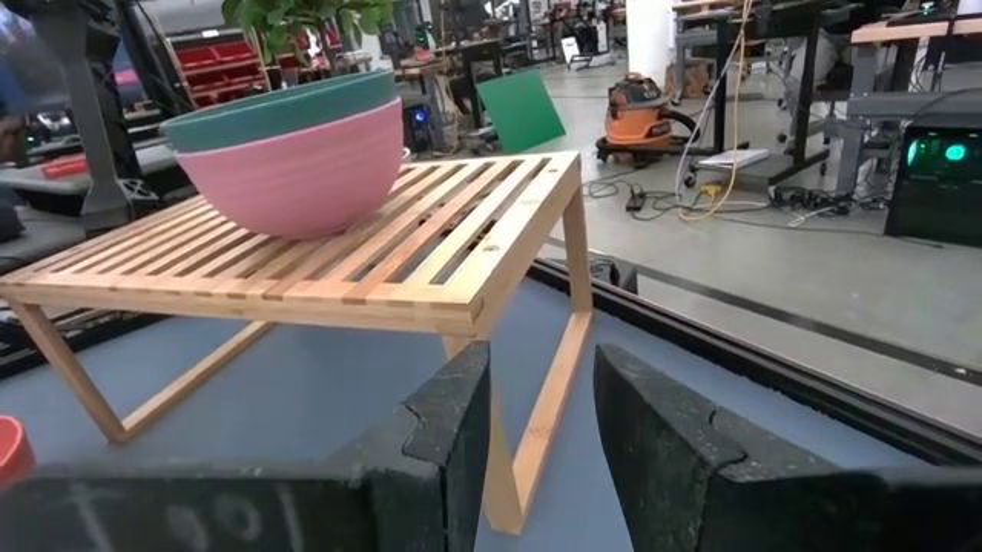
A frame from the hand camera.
- To avoid the red bowl at (16, 446), does the gripper go right or left?
- right
- Would going 500 millimeters forward leave the gripper's fingertips short of the red bowl at (16, 446)? Return a boolean.
- false
- Considering only the image's vertical axis, to reach the red bowl at (16, 446), which way does the green bowl at (281, 112) need to move?
- down
- In this view, are the fingertips located to the right of the green bowl at (281, 112)? Return a boolean.
- true
